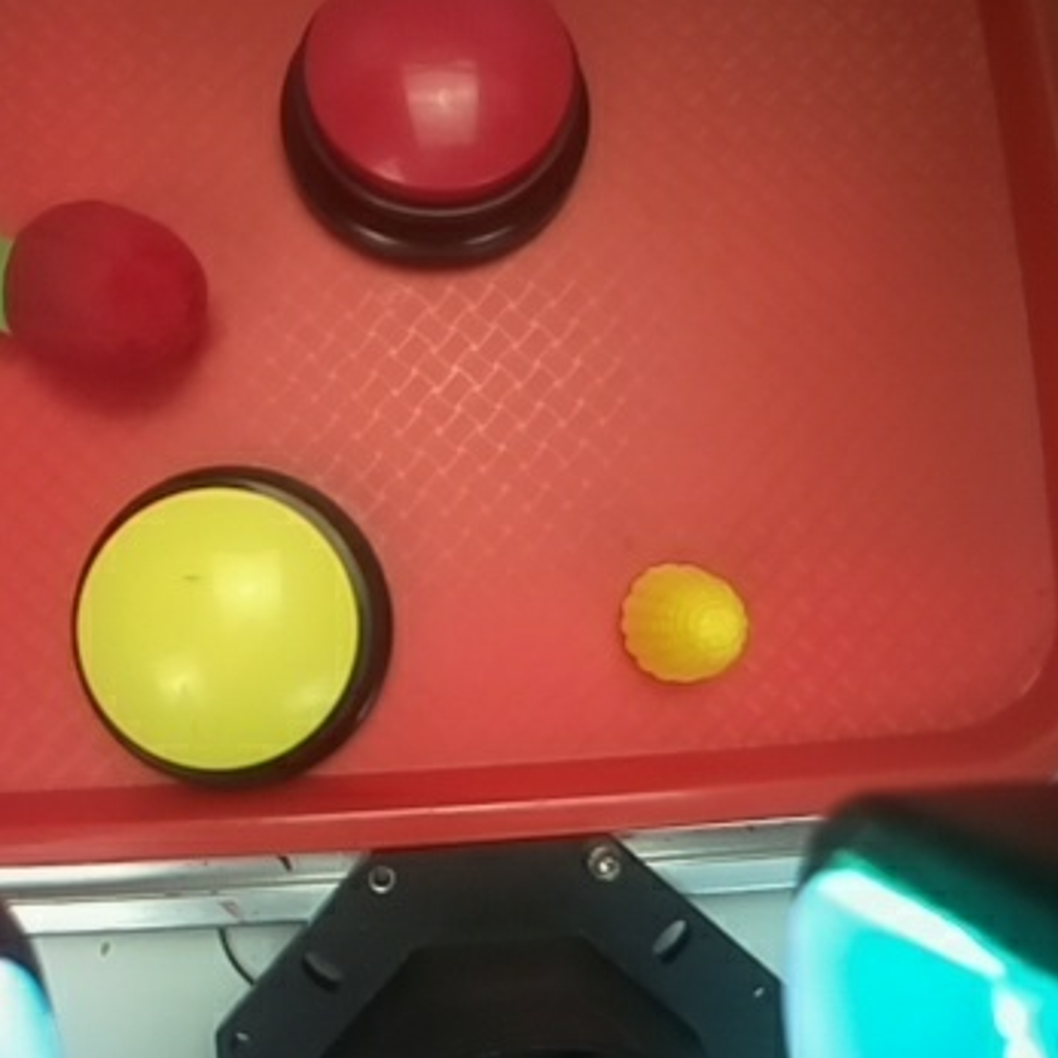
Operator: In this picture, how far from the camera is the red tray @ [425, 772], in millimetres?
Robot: 274 mm
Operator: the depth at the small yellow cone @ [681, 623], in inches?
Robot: 9.6 in
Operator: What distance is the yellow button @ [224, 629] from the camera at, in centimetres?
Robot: 24.2 cm
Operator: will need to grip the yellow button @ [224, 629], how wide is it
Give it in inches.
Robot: 2.8 in
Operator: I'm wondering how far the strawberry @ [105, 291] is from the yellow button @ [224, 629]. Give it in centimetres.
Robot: 8.4 cm
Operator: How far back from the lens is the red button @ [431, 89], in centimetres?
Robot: 24.8 cm
